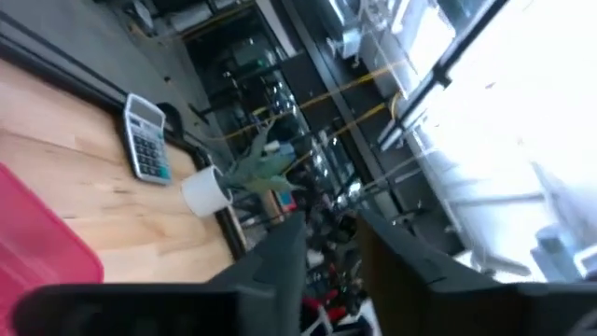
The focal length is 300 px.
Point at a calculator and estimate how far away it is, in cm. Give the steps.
Pixel: (144, 115)
Opposite edges: (141, 97), (150, 181)
Span in the image = sqrt((150 - 141)^2 + (181 - 97)^2) = 84 px
True span: about 15.3 cm
Depth = focal length * true span / span in the image = 300 * 15.3 / 84 = 54.6 cm
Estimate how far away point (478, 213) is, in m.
4.071
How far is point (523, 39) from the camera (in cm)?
239.3
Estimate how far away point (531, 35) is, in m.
2.316
